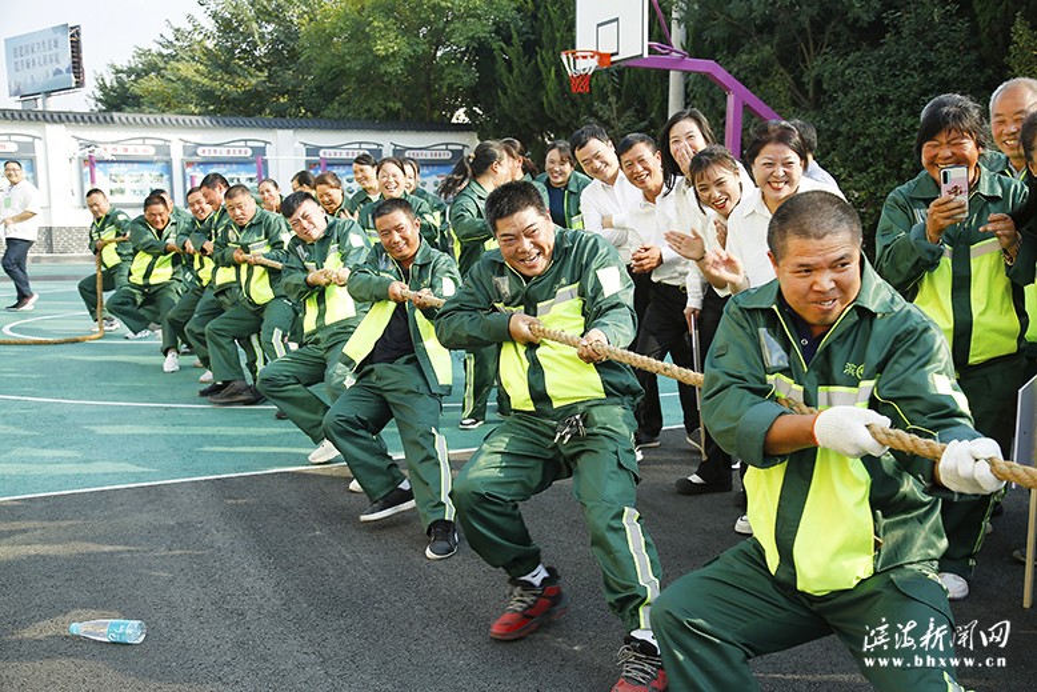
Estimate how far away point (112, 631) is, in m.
3.60
